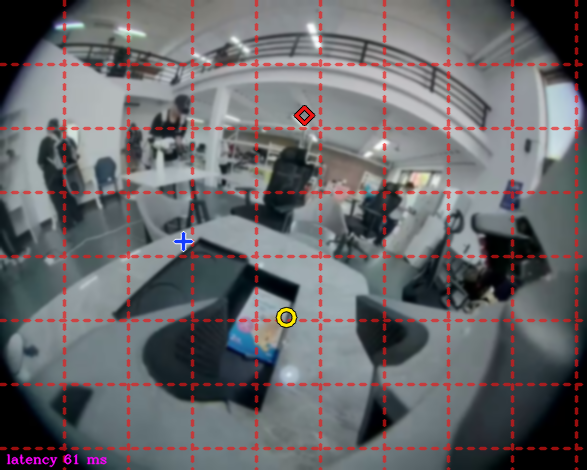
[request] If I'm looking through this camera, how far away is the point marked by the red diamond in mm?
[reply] 3554
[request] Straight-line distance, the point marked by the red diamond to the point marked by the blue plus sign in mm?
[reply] 4896
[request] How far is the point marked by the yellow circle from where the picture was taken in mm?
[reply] 254
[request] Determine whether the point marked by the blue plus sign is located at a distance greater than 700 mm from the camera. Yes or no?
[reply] no
